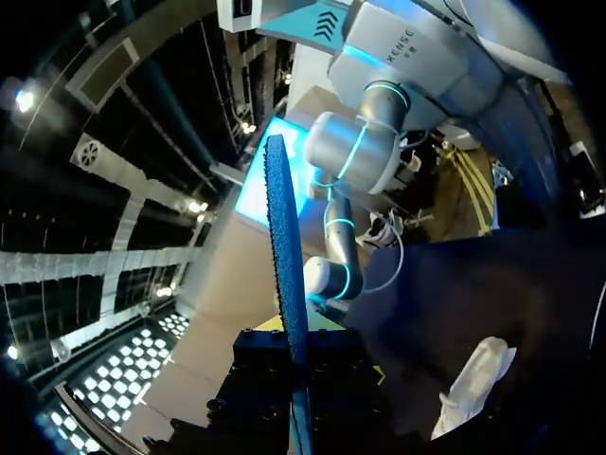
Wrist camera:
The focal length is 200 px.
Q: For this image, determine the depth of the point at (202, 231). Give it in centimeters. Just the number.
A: 752.4
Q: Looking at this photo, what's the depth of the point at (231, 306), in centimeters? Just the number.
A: 240.2
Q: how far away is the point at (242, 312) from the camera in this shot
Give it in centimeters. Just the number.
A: 241.7
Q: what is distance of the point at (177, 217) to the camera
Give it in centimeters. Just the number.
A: 638.4
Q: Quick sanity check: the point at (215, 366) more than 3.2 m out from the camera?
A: no
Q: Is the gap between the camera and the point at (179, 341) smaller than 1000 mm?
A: no
